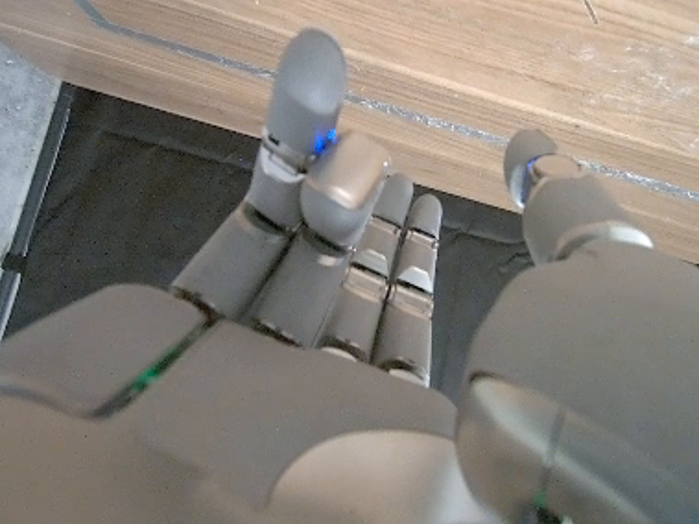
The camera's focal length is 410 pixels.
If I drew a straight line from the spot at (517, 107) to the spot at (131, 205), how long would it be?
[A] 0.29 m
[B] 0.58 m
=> [B] 0.58 m
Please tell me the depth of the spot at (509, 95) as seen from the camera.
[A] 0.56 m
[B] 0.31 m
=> [B] 0.31 m
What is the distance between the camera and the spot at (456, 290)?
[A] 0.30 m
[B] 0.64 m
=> [B] 0.64 m
